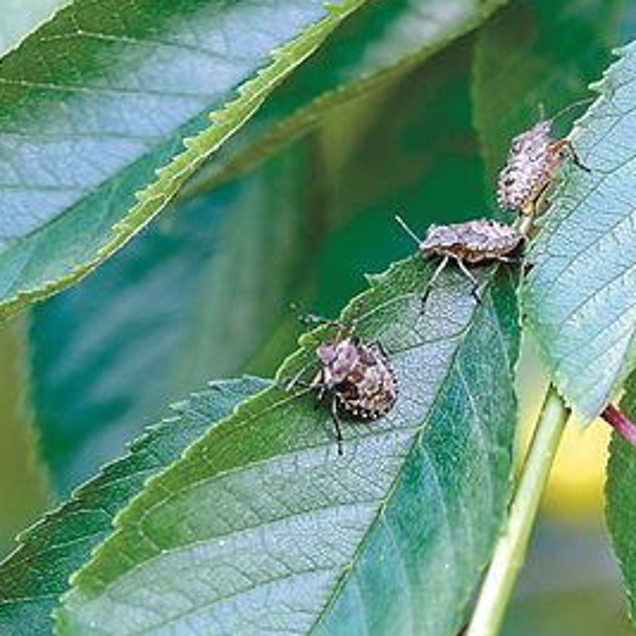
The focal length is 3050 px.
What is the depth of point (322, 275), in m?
0.53
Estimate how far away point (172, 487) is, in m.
0.35
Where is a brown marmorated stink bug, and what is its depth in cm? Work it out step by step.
Position in the image: (351, 377)
Edge pixels: (322, 318), (372, 420)
Span in pixels = sqrt((372 - 322)**2 + (420 - 318)**2) = 114 px
Physical span ~ 1.3 cm
Depth = focal length * physical span / span in pixels = 3050 * 1.3 / 114 = 34.8 cm
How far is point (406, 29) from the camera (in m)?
0.47
